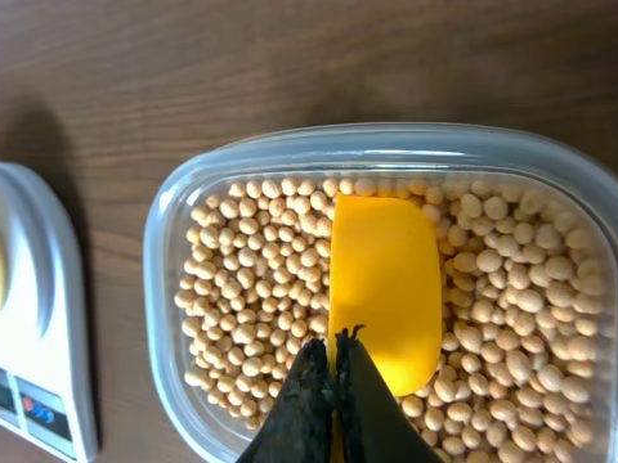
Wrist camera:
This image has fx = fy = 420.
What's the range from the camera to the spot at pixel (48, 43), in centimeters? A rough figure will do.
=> 30 centimeters
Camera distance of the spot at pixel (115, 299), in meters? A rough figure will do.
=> 0.29 meters
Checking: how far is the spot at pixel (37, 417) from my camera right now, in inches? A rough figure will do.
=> 13 inches
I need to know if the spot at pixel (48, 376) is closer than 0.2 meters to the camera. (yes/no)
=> no
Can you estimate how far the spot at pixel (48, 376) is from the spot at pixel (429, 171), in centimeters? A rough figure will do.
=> 31 centimeters
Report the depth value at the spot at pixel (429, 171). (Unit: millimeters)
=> 118 millimeters
